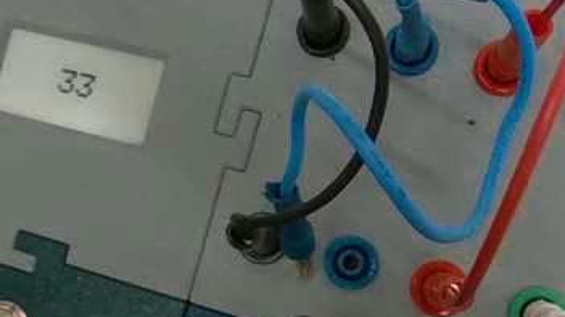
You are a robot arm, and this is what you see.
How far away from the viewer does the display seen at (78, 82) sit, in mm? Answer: 199 mm
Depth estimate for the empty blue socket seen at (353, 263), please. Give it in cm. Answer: 17.6 cm
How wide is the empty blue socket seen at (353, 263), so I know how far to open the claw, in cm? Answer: 1.3 cm
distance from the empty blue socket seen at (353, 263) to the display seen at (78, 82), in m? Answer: 0.094 m
